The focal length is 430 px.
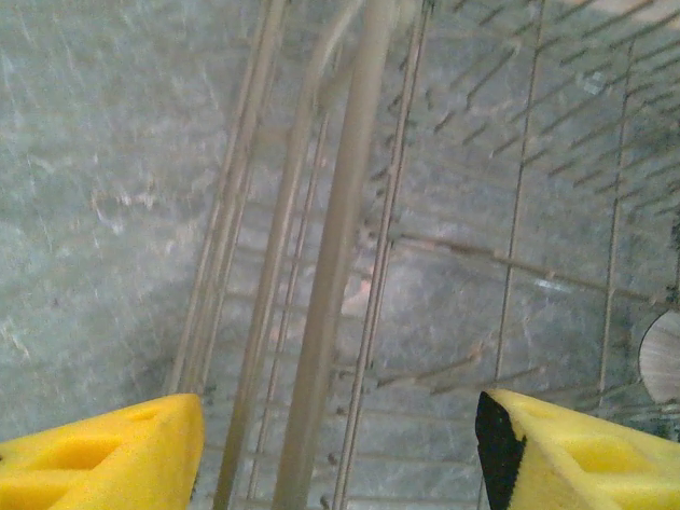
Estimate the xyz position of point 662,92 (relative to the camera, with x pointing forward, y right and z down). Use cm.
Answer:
(47.6, 36.1, -18.2)

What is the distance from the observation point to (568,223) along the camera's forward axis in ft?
1.33

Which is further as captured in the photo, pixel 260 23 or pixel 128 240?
pixel 260 23

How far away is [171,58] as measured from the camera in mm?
286

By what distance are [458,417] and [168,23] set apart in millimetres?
365

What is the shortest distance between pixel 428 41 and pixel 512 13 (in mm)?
109

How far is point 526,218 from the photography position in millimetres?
388

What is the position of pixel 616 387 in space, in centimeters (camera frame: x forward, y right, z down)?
(40.3, 26.3, 12.6)

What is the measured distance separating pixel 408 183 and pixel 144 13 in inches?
8.85

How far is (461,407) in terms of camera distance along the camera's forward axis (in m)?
0.34

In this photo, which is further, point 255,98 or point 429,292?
point 429,292

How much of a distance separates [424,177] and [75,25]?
266 mm

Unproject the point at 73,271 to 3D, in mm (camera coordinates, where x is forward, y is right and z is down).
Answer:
(253, -162, 10)

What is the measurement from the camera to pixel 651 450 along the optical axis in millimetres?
65

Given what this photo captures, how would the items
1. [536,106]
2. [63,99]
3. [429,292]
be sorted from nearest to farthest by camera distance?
[63,99]
[429,292]
[536,106]

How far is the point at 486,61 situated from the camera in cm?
38.9

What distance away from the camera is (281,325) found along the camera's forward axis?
296mm

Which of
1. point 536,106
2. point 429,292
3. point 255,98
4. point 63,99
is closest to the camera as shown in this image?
point 63,99

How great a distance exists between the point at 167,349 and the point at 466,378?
0.23 m

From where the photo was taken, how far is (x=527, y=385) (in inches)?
14.62

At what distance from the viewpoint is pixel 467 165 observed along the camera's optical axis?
0.37 metres

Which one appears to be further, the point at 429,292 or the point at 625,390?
the point at 625,390

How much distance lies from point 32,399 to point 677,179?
24.55 inches
